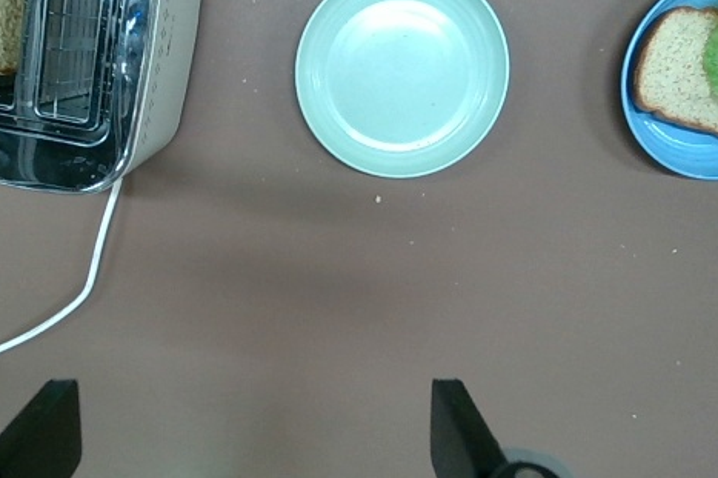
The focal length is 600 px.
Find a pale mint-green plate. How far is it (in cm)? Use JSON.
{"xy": [402, 74], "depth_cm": 57.5}
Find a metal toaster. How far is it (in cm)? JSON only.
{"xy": [91, 105], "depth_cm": 40.8}
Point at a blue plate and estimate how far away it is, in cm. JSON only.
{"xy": [692, 152], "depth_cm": 57.9}
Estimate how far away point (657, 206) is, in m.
0.604
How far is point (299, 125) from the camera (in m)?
0.595
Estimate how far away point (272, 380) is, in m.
0.652
